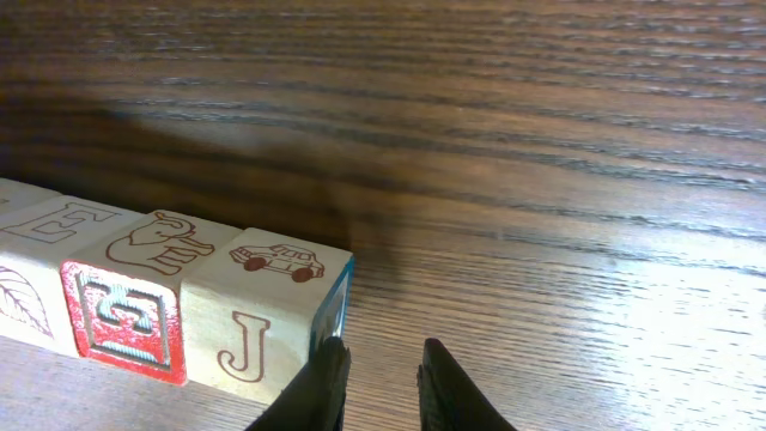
For alignment with the beige cube at 265,295, how much vertical motion in the tool frame does the gripper need?
A: down 2 cm B: up 2 cm
B: up 2 cm
does the tool need to go right to center on the beige cube at 265,295
A: Yes B: No
B: No
